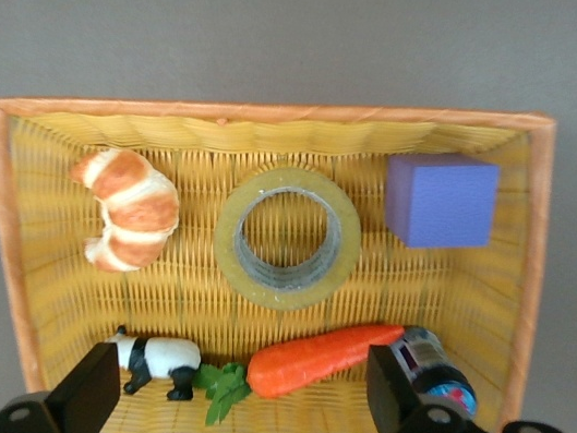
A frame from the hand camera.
Which object, the point at (165, 233) or the point at (103, 364), has more distance to the camera?
=> The point at (165, 233)
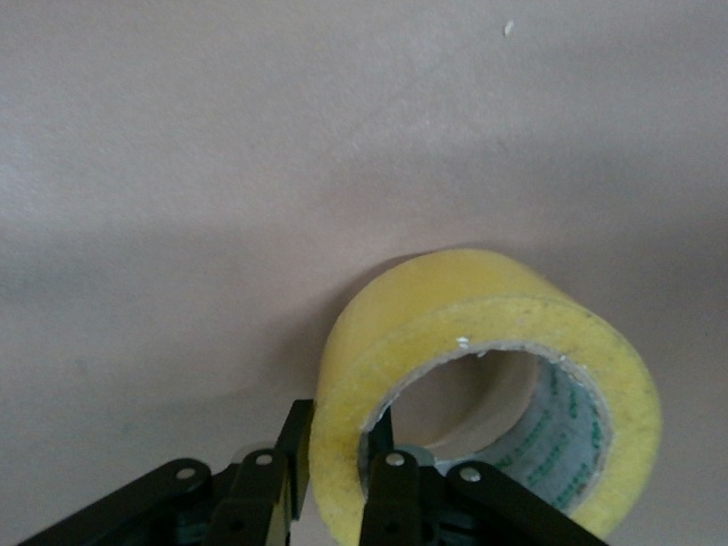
Which object, the point at (365, 393) or the point at (447, 200), has more distance to the camera?
=> The point at (447, 200)
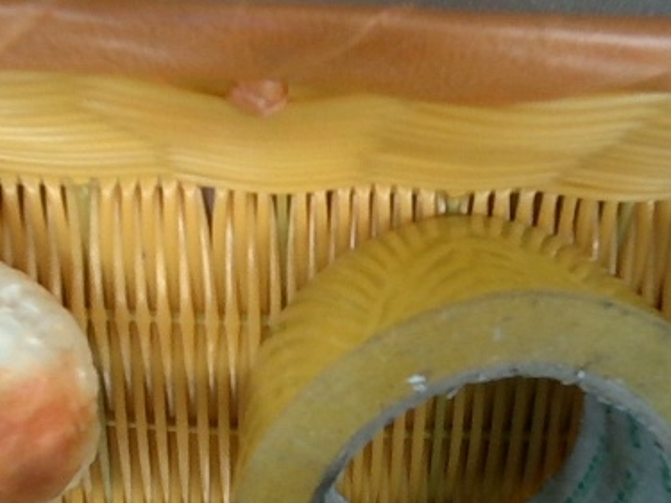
Which object, the point at (161, 213) or the point at (394, 101), has more distance to the camera?
=> The point at (161, 213)
